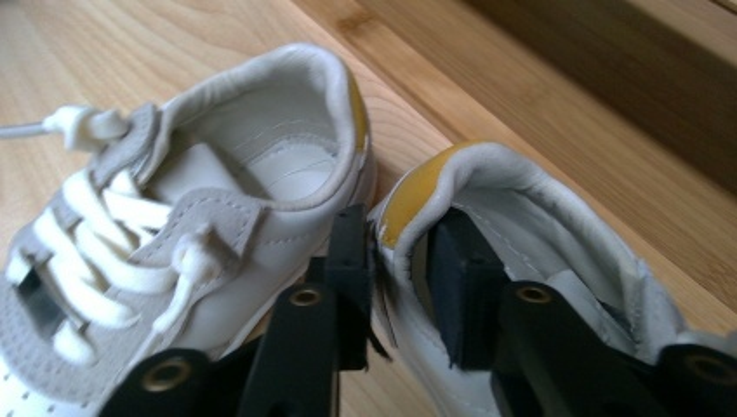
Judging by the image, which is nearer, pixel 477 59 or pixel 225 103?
pixel 225 103

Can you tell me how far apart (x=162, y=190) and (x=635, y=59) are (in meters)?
0.249

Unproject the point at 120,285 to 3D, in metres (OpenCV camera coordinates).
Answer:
(-0.056, 0.018, 0.085)

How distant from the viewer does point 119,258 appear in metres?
0.086

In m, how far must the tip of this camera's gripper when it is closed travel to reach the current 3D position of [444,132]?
0.087

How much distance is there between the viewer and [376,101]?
18.9 cm

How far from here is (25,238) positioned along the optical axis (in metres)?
0.093

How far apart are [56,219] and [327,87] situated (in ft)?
0.249

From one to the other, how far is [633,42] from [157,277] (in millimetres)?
269

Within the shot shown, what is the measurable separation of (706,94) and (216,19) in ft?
0.887

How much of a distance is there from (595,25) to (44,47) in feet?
0.987

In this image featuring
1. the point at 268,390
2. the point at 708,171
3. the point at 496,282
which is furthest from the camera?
the point at 708,171

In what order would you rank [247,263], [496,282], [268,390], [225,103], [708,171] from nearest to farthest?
[268,390]
[496,282]
[247,263]
[225,103]
[708,171]

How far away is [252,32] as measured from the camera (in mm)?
203

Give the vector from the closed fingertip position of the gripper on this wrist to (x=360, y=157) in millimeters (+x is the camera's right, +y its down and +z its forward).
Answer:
(-11, -21, -3)

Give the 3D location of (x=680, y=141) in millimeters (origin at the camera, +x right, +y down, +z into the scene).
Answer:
(158, -34, 189)

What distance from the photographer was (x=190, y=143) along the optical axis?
114 mm

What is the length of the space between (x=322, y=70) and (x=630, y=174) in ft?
0.515

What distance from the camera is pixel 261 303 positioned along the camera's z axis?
0.089 m

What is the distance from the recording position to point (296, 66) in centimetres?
10.9

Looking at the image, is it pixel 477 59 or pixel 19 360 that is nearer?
pixel 19 360

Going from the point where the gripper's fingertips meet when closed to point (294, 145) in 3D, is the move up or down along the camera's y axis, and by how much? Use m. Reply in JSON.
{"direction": "up", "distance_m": 0.032}

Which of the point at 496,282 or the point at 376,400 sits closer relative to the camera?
the point at 496,282

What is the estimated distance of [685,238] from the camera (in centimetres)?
16.5

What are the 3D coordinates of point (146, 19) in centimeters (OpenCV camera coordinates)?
(-11.8, -10.1, 20.0)

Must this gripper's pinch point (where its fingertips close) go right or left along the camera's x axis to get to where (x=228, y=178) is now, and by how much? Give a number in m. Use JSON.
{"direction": "left", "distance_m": 0.050}

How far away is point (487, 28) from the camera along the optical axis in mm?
215
